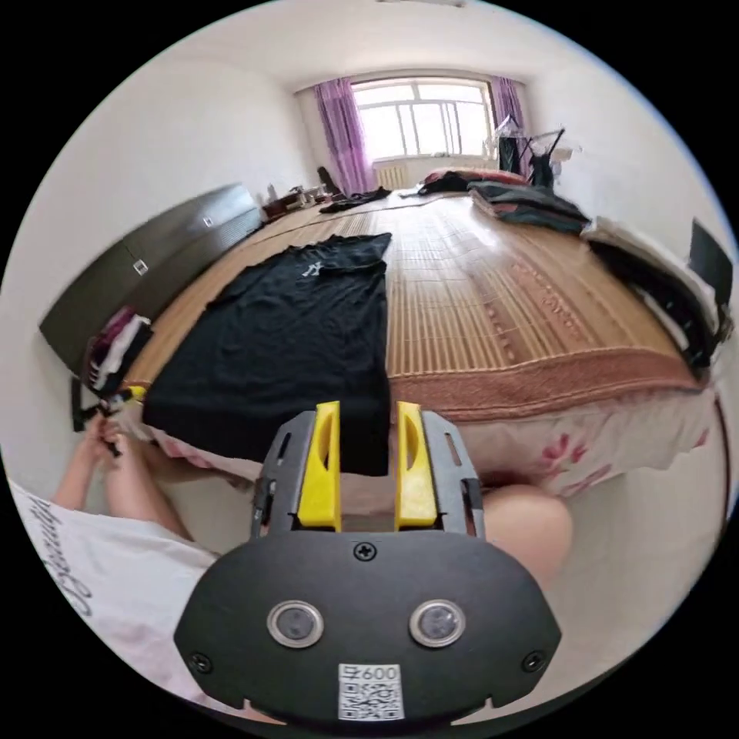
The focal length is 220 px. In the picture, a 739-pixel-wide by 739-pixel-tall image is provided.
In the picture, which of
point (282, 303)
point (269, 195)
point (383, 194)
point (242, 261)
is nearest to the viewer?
point (282, 303)

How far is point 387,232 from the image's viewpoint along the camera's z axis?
4.164ft

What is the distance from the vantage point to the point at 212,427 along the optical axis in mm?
620

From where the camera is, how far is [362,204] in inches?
81.29

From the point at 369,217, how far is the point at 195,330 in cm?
162.1

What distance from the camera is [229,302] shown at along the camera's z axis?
1.092 metres

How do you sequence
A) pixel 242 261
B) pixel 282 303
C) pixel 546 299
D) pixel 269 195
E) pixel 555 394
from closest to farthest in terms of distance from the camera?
pixel 555 394, pixel 546 299, pixel 282 303, pixel 242 261, pixel 269 195

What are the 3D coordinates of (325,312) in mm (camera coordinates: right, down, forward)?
(-177, -251, 811)

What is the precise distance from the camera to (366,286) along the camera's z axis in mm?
868

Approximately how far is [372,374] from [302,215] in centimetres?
296.7

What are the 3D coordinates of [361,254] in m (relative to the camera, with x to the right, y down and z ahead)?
(-0.051, -0.674, 1.080)

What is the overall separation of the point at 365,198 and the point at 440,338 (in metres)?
2.618

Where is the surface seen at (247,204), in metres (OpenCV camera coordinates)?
(-2.034, -2.853, 2.554)

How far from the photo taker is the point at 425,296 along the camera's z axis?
73.6cm

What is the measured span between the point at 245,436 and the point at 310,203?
4.200 metres

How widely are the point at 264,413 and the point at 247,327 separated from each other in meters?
0.507

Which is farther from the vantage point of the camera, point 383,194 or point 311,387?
point 383,194

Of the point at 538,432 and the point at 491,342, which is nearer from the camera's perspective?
the point at 538,432

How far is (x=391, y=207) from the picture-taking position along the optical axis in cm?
174.8

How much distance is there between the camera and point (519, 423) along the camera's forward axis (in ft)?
1.319

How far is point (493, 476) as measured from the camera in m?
0.462

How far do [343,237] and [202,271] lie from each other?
2067mm

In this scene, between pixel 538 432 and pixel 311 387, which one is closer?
pixel 538 432
